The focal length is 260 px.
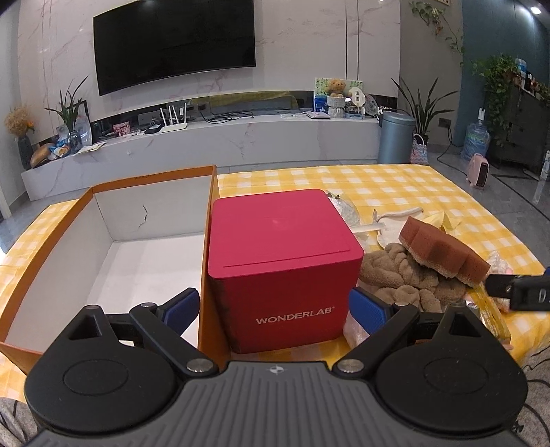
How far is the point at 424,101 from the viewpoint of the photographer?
1.770 metres

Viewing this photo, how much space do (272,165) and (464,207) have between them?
4.478 ft

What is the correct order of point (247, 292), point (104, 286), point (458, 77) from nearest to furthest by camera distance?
point (247, 292)
point (104, 286)
point (458, 77)

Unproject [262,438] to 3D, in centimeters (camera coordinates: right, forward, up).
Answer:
(-0.3, 4.2, -4.5)

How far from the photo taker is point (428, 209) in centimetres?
44.8

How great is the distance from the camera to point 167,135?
4.921 feet

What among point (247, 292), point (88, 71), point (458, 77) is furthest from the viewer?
point (458, 77)

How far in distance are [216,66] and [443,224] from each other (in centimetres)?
164.1

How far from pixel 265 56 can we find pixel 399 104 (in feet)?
3.795

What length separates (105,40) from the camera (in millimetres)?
1120

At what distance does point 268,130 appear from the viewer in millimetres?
1585

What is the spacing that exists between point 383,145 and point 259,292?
173.3 centimetres

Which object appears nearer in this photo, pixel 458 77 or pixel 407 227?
pixel 407 227

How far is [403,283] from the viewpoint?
24.1cm

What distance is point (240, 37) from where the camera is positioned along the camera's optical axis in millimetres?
1326

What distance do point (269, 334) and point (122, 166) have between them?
70.30 inches

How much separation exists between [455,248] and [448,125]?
98.90 inches

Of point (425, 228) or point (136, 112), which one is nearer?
point (425, 228)

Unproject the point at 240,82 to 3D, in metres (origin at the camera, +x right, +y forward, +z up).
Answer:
(-0.244, 1.590, 1.033)

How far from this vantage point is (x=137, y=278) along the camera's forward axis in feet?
1.055

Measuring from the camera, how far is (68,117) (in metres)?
1.339

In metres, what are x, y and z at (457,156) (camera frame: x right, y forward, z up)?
(1.802, 2.029, 0.729)
